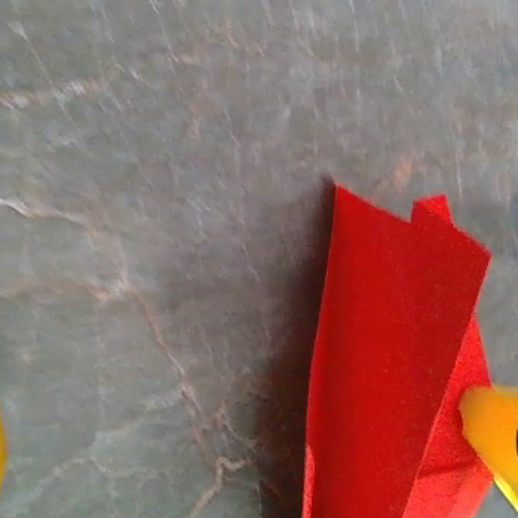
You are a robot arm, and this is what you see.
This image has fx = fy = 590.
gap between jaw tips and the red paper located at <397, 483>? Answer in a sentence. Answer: The gap from the gripper tips to the red paper located at <397, 483> is around 90 mm.
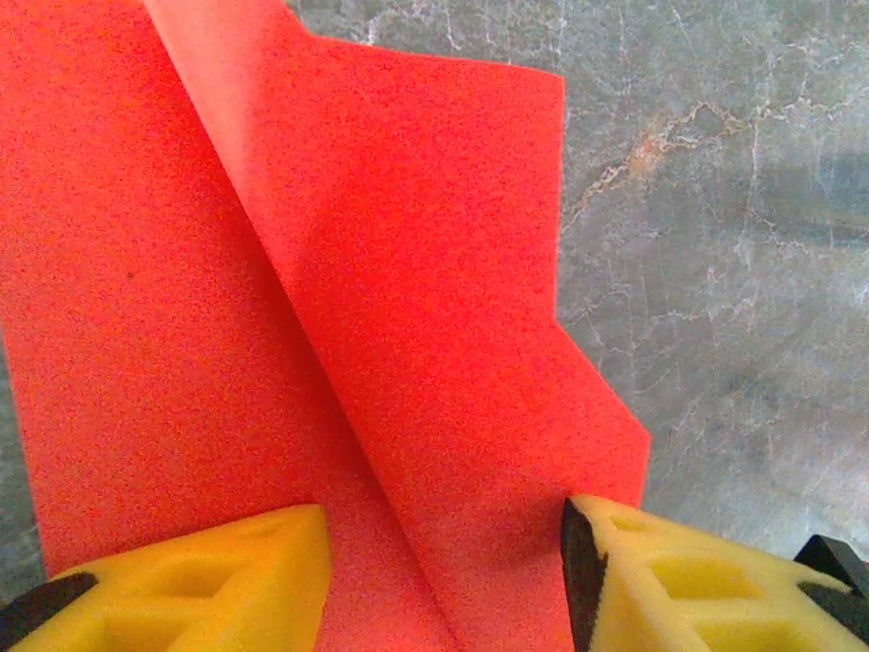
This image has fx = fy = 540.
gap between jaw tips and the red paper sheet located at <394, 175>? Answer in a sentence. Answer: The gap from the gripper tips to the red paper sheet located at <394, 175> is around 59 mm.
